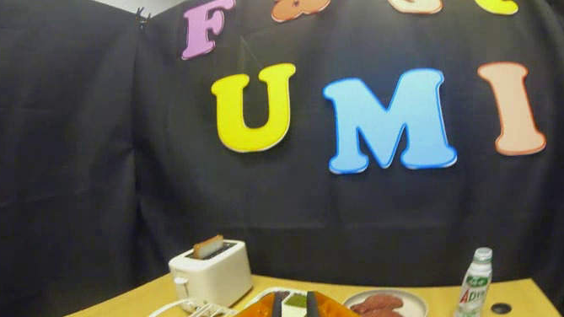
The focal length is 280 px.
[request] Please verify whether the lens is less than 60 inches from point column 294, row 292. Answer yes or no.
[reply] Yes
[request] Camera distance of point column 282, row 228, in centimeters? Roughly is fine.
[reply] 85 centimeters
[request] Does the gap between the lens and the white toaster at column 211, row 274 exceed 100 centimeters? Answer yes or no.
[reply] No
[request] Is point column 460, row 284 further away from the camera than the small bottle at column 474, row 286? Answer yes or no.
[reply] Yes
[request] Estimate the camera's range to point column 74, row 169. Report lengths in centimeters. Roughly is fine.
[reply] 85 centimeters
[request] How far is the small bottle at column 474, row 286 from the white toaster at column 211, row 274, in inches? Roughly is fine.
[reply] 23 inches
